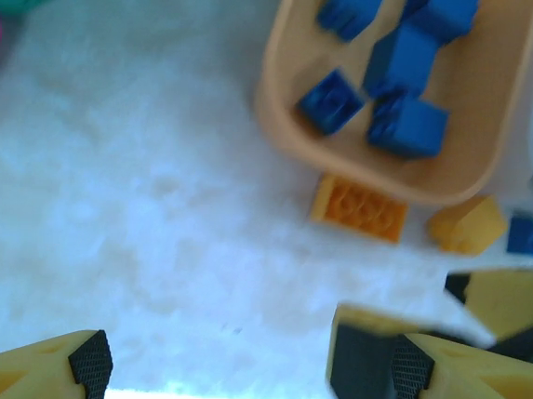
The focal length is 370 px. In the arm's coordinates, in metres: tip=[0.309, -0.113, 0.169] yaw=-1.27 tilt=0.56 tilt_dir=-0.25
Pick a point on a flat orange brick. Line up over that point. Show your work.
Flat orange brick: at (359, 207)
Where the gripper would land: (178, 271)
Error right in the image: about 0.121 m
Error up in the image: about 0.044 m
Image right, in the arm's axes = (cos(yaw), sin(yaw)) = (cos(-1.27), sin(-1.27)) = (0.296, -0.955)
Image up, in the arm's axes = (-sin(yaw), cos(yaw)) = (0.955, 0.296)
Move = error right * image right + error up * image up = 0.121 * (0.296, -0.955) + 0.044 * (0.955, 0.296) = (0.078, -0.103) m
Target = tip + move = (0.309, -0.113) + (0.078, -0.103) = (0.387, -0.216) m
Distance to move = sqrt(0.078^2 + (-0.103)^2) = 0.129 m
Lined up before moving (within 0.02 m)? 0.129 >= 0.02, so no
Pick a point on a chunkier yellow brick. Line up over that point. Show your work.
Chunkier yellow brick: at (468, 224)
Where the gripper would land: (178, 271)
Error right in the image: about 0.206 m
Error up in the image: about 0.032 m
Image right, in the arm's axes = (cos(yaw), sin(yaw)) = (cos(-1.27), sin(-1.27)) = (0.296, -0.955)
Image up, in the arm's axes = (-sin(yaw), cos(yaw)) = (0.955, 0.296)
Move = error right * image right + error up * image up = 0.206 * (0.296, -0.955) + 0.032 * (0.955, 0.296) = (0.092, -0.187) m
Target = tip + move = (0.309, -0.113) + (0.092, -0.187) = (0.401, -0.300) m
Distance to move = sqrt(0.092^2 + (-0.187)^2) = 0.208 m
Lined up before moving (within 0.02 m)? 0.208 >= 0.02, so no
